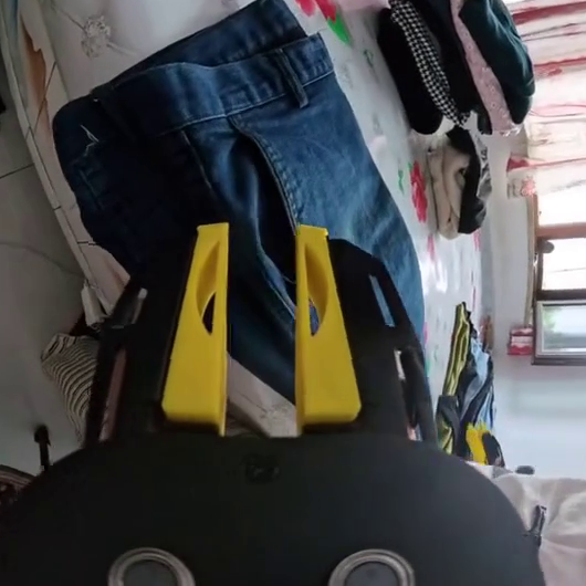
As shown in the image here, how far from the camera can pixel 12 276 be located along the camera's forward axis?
2.136 ft

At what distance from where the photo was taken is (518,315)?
2.356 m

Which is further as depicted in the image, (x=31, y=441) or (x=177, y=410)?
(x=31, y=441)

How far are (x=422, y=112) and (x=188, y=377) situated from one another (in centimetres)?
76.6

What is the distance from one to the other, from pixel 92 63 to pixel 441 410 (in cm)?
119.3

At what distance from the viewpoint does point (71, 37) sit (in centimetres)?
15.4

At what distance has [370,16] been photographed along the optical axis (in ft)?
1.609

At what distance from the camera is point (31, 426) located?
0.704 meters

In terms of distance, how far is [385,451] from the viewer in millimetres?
57

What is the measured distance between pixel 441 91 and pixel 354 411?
2.343 feet

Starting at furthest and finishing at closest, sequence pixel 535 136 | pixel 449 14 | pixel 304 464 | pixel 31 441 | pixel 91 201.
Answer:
pixel 535 136, pixel 31 441, pixel 449 14, pixel 91 201, pixel 304 464

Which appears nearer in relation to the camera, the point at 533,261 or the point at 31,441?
the point at 31,441

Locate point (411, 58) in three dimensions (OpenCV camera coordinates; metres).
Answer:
(0.268, -0.481, 0.507)

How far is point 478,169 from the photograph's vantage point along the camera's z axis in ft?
2.232

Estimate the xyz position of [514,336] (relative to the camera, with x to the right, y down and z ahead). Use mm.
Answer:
(1993, 485, 2438)

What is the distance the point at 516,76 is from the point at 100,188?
27.94 inches

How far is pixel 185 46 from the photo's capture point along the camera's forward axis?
169mm

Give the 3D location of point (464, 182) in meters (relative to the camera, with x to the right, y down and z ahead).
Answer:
(0.469, -0.273, 0.728)

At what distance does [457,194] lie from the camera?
0.758 m

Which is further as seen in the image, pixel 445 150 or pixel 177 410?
pixel 445 150

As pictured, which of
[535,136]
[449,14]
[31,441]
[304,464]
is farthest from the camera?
[535,136]

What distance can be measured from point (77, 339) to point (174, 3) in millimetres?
864

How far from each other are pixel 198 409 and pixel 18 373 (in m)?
1.000
